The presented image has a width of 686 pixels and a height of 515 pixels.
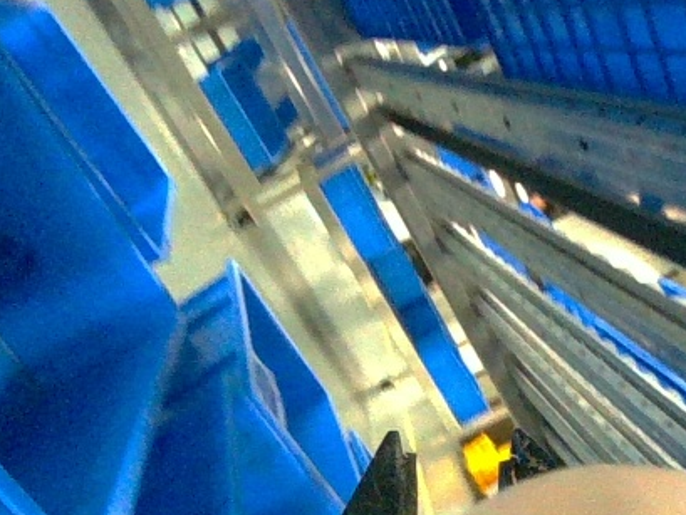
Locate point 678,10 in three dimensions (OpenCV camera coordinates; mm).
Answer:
(166, -123, 327)

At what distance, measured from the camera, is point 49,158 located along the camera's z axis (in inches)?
26.26

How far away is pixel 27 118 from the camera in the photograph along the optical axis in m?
0.658

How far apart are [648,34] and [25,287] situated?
1.953 feet

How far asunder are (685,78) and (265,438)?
0.595m

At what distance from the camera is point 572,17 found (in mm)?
422

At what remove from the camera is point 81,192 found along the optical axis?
2.223 ft

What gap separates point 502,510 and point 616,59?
1.249 ft

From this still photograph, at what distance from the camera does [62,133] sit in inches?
26.66

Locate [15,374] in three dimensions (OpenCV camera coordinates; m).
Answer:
(-0.313, 0.114, 0.669)

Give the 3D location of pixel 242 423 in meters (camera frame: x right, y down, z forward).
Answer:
(-0.115, 0.191, 0.776)

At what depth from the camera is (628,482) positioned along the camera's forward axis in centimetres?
7.7

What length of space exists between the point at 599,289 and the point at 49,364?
53.7 centimetres

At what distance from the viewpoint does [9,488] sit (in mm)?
289

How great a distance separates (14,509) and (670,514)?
0.285 m

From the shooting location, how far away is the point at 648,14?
0.349 metres

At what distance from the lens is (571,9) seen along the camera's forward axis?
1.373 feet
